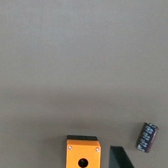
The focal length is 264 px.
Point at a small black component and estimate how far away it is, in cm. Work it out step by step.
Position in the image: (146, 137)
Opposite edges: (141, 150), (151, 124)
Span in pixels = √((151 − 141)² + (150 − 124)²) = 28 px
True span ≈ 6.4 cm
Depth = focal length × true span / span in pixels = 264 × 6.4 / 28 = 60.3 cm
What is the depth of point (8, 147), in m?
0.632
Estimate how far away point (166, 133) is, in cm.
61.0
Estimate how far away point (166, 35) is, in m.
0.600
